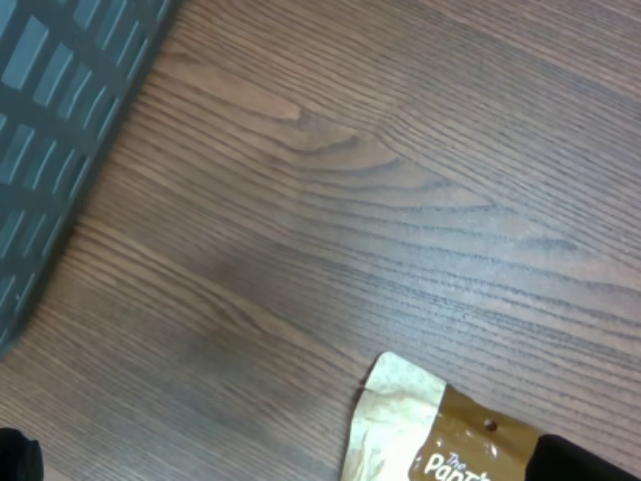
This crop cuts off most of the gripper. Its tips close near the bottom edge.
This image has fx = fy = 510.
Query: Ignoring left-right and up-down, how far ahead of the fingers along the tool axis is the tan snack bag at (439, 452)?
Result: It's 5.8 in.
Query: What lateral offset separates the tan snack bag from the gripper's fingertips?
Result: Probably 3.8 in right.
